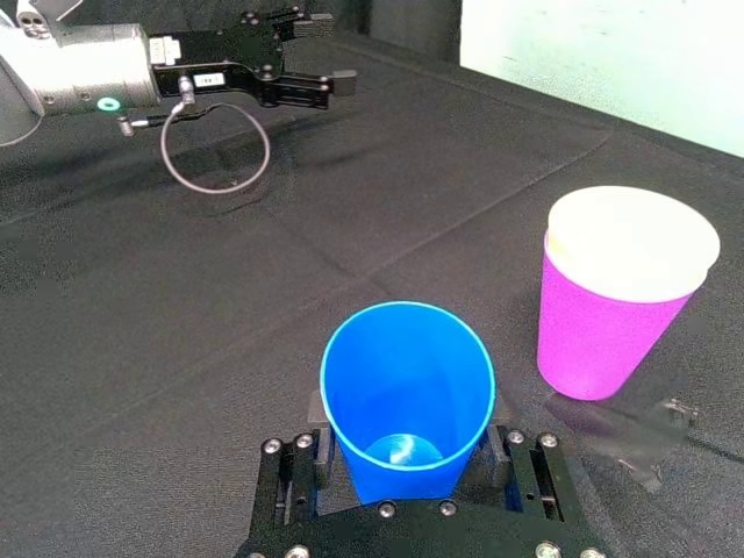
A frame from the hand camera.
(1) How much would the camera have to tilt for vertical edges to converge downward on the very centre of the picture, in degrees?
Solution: 48°
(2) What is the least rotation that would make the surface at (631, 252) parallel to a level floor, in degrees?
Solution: 1°
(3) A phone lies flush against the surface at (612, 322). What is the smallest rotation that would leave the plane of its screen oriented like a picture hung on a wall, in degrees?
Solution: 6°
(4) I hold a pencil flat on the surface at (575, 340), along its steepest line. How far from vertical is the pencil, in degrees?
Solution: 7°
